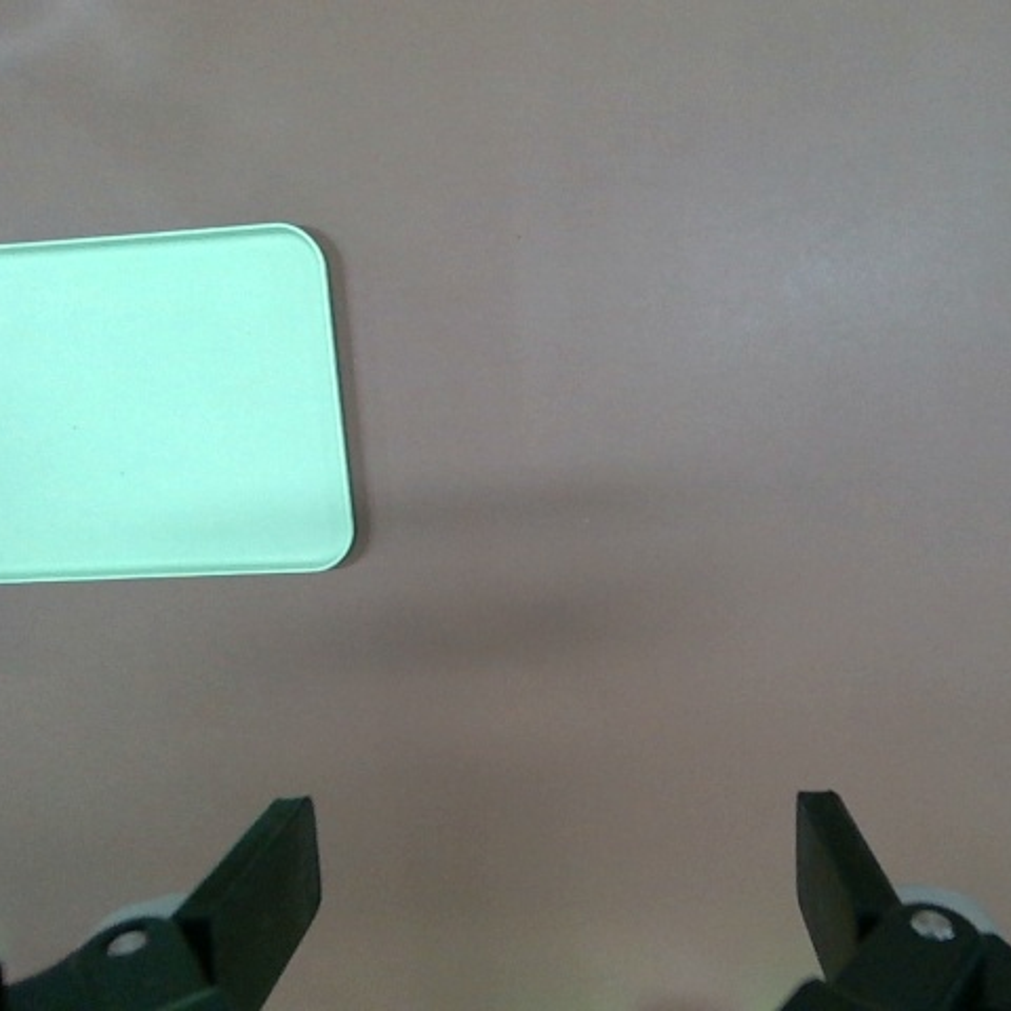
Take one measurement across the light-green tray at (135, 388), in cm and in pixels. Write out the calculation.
True size ≈ 26.7 cm
Edge pixels: (131, 237), (144, 576)
Size in pixels = sqrt((144 - 131)^2 + (576 - 237)^2) = 339 px
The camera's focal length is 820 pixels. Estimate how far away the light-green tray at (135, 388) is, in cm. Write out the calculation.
Depth = focal length * true size / size in pixels = 820 * 26.7 / 339 = 64.6 cm
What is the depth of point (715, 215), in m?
0.584
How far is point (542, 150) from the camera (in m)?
0.586
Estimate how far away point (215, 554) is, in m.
0.656
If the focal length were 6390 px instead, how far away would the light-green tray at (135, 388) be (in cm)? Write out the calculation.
Depth = focal length * true size / size in pixels = 6390 * 26.7 / 339 = 503.3 cm
